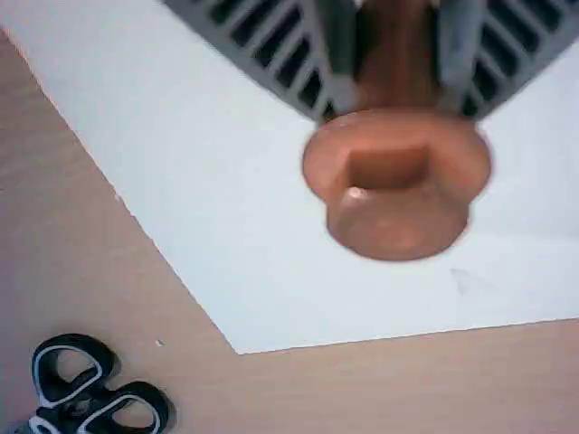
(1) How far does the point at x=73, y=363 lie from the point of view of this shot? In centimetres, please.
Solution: 20.7 cm
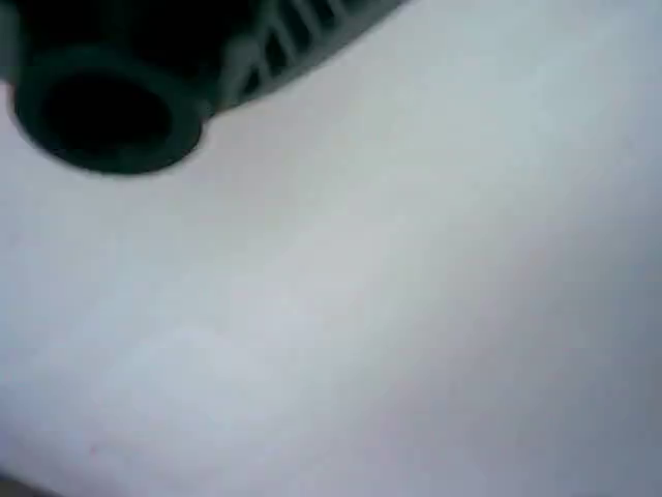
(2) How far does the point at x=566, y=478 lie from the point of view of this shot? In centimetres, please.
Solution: 31.9 cm
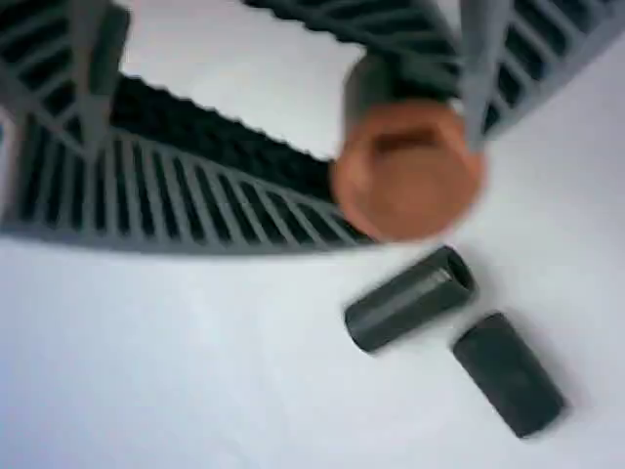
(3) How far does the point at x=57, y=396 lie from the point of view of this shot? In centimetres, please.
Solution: 21.8 cm
